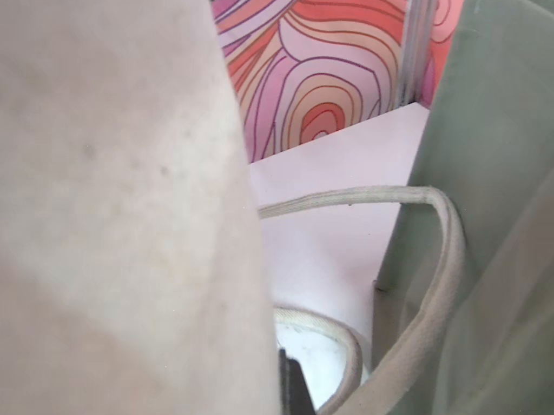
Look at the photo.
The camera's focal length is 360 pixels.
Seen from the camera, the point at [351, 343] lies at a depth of 13.5 inches.
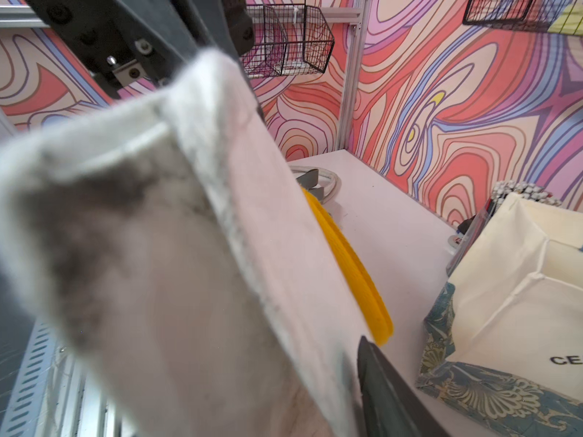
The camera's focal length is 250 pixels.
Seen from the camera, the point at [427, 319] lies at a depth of 15.8 inches.
